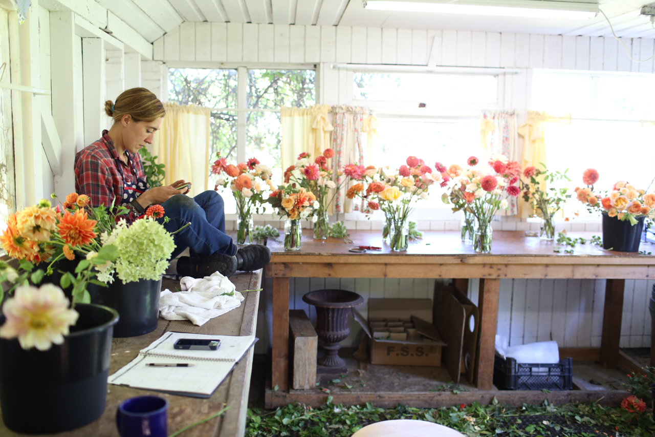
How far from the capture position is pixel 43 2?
2.52 meters

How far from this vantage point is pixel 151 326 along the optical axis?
1573 millimetres

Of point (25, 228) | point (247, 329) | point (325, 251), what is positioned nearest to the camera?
point (25, 228)

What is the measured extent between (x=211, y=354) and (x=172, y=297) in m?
0.54

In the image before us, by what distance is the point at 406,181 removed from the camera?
303cm

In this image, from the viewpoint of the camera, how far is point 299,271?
9.93ft

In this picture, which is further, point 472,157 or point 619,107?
point 619,107

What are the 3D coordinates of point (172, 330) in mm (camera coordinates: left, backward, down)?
(521, -1608, 377)

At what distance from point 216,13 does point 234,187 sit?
1451 mm

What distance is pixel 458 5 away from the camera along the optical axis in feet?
10.3

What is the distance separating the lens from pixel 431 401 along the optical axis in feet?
10.4

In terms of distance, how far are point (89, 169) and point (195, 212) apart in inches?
24.7

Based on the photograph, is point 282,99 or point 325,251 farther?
point 282,99

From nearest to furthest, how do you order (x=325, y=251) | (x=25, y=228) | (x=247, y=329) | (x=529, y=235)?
(x=25, y=228), (x=247, y=329), (x=325, y=251), (x=529, y=235)

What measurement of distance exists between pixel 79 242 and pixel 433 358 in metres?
2.87

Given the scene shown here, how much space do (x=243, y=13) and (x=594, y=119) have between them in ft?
10.2

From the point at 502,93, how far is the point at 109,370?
12.4ft

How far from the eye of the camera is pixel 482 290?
3154 millimetres

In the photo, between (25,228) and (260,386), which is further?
(260,386)

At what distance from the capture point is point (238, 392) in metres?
1.16

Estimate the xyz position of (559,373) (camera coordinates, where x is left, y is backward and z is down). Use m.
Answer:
(-1.62, -3.34, 1.08)

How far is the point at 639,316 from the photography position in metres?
4.31

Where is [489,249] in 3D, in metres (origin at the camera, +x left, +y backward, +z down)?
(-1.05, -3.10, 0.20)
